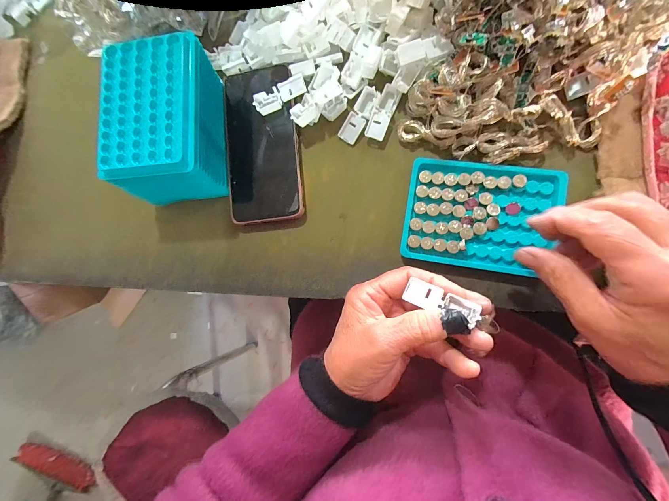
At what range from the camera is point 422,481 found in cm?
20.5

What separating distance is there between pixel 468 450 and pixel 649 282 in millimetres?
164

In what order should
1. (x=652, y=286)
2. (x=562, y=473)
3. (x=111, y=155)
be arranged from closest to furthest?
(x=652, y=286), (x=562, y=473), (x=111, y=155)

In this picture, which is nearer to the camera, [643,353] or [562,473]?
[643,353]

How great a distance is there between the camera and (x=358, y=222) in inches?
11.51

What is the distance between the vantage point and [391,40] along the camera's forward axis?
0.910ft

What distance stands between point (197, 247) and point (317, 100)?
7.96 inches

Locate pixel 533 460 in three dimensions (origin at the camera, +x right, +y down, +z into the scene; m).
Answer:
(0.155, 0.164, 0.228)

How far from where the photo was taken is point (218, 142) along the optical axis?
0.299 meters

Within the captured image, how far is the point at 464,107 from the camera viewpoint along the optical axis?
0.868 feet

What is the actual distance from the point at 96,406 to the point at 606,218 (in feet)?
4.983

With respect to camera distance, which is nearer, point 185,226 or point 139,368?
point 185,226

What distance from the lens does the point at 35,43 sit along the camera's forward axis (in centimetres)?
38.6

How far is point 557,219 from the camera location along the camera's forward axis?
0.651 feet

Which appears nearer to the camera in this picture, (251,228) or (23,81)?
(251,228)

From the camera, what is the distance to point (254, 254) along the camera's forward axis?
0.313m

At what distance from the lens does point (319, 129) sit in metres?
0.309

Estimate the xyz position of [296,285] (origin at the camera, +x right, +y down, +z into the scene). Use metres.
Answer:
(-0.040, 0.035, 0.299)

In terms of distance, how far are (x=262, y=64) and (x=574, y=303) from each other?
1.152 ft

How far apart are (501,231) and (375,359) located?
6.48 inches

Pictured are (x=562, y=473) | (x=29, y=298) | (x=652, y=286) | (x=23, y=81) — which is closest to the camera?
(x=652, y=286)

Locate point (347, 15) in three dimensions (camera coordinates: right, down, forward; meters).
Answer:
(0.012, -0.229, 0.284)

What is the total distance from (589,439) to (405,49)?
424 millimetres
